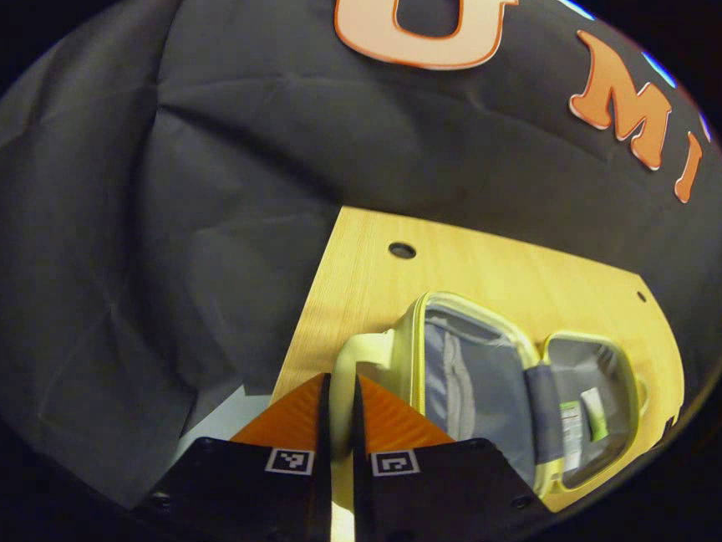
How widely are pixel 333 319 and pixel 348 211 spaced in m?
0.34

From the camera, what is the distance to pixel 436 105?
388mm

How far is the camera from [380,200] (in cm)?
58.3

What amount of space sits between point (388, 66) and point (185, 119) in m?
0.42

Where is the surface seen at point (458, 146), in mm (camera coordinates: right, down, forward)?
(200, -279, 452)

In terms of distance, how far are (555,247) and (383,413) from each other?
2.483 ft

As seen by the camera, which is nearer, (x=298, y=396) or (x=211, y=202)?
(x=298, y=396)

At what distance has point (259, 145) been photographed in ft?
1.49

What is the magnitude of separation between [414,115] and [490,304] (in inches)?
16.88

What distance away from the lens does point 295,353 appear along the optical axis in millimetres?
323

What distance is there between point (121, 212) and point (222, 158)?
0.838ft

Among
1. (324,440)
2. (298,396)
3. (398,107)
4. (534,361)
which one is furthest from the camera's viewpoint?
(398,107)

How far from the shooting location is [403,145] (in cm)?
46.2

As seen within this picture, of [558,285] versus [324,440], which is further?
[558,285]

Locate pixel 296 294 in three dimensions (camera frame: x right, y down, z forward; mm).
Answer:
(-166, 71, 666)

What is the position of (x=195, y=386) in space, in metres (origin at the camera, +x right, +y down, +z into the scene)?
(-0.511, 0.425, 0.642)

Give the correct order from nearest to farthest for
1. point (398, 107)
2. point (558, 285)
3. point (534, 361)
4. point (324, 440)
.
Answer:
point (324, 440) < point (534, 361) < point (398, 107) < point (558, 285)

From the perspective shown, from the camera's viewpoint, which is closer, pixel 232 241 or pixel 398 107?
pixel 398 107

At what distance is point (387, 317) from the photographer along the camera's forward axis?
40.2 centimetres

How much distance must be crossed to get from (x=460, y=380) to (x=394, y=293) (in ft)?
0.69

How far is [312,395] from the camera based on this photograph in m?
0.12

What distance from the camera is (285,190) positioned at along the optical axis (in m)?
0.55

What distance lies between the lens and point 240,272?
0.59 m
